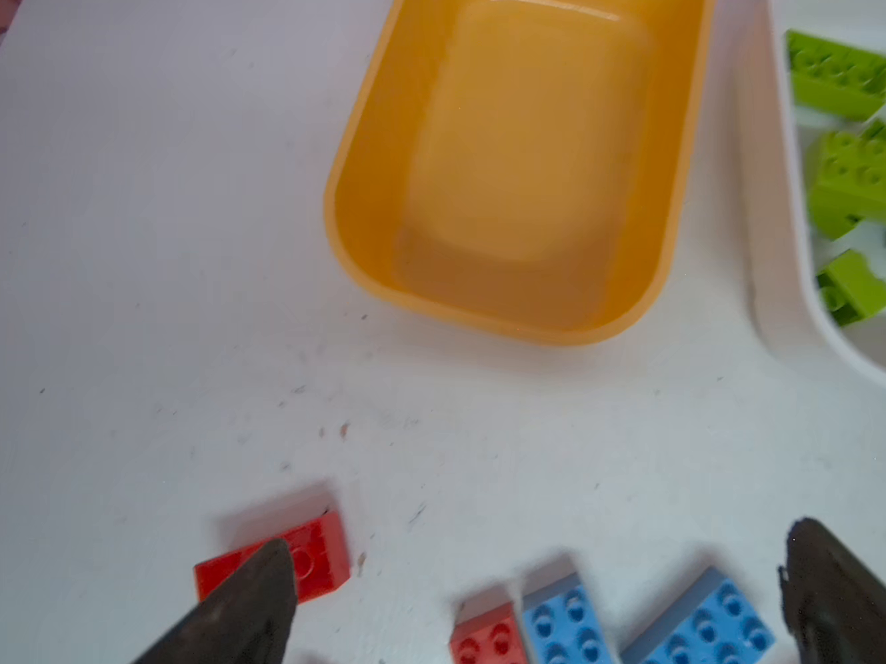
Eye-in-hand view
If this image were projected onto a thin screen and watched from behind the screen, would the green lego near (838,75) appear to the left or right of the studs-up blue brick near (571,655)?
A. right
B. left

B

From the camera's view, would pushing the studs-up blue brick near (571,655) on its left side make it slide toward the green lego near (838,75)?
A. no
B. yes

B

